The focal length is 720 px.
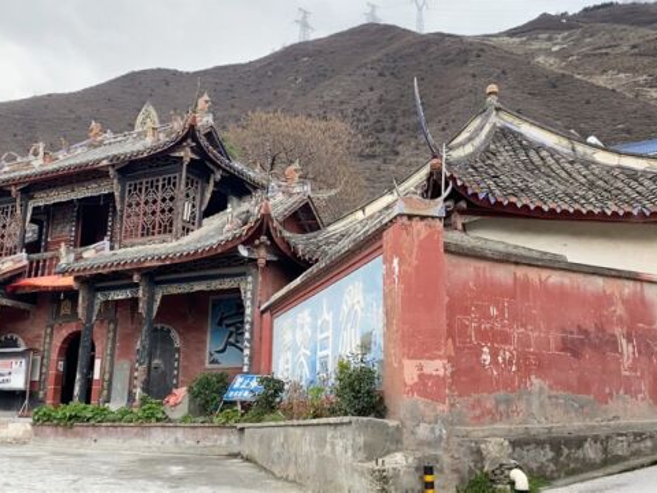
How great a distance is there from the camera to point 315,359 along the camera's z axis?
33.2 feet

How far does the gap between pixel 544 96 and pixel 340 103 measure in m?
19.4

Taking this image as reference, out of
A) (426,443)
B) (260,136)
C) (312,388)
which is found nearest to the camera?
(426,443)

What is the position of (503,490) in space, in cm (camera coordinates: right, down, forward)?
(161, 226, 671)

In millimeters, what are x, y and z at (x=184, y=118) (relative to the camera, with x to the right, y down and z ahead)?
(-3707, -3286, 18218)

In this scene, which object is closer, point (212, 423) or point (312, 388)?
point (312, 388)

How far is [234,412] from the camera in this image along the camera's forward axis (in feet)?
41.5

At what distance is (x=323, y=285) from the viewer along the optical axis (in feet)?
32.6

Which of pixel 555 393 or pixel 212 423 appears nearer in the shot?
pixel 555 393

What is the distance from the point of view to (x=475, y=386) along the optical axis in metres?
7.28

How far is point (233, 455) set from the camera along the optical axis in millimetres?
11953

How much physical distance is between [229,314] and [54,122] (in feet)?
217

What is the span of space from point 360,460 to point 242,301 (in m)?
10.4

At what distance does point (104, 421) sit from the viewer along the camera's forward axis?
559 inches

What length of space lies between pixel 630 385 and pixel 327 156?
33.8 m

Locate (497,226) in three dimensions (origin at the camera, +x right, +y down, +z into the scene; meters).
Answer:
(2.24, -0.26, 9.60)

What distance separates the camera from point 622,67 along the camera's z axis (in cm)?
7171

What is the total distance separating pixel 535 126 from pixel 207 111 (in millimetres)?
11022

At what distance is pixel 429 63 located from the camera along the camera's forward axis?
76662mm

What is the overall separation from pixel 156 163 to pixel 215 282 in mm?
4707

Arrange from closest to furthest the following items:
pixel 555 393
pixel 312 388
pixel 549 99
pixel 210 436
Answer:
pixel 555 393 < pixel 312 388 < pixel 210 436 < pixel 549 99

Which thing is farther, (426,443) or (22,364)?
(22,364)

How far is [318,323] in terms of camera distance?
10.2m
